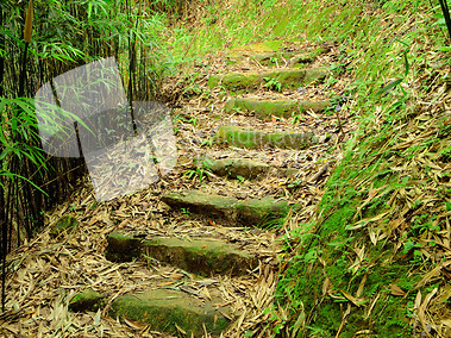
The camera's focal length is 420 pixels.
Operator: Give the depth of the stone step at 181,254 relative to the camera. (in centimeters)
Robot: 230
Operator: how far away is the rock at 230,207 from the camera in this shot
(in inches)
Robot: 98
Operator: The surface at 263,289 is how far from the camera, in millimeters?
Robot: 1992
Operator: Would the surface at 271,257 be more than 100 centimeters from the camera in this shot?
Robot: Yes
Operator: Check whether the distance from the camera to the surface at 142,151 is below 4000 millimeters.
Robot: Yes
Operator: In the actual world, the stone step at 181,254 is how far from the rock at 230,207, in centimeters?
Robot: 40
